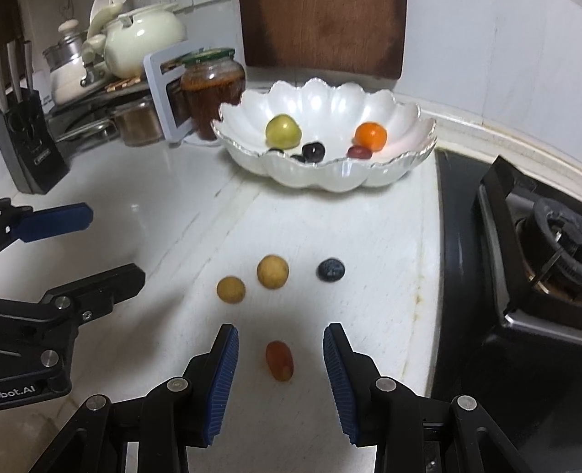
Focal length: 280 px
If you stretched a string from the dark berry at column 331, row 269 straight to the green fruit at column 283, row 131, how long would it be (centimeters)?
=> 21
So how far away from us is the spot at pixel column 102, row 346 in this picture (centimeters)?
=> 19
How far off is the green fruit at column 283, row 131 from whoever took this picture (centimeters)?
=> 34
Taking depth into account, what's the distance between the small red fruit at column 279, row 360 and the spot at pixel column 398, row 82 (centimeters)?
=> 44
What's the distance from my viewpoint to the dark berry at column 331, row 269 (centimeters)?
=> 22
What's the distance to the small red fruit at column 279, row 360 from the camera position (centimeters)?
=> 17
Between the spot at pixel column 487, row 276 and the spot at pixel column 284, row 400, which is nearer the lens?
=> spot at pixel column 284, row 400
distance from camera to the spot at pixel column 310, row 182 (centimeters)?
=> 28
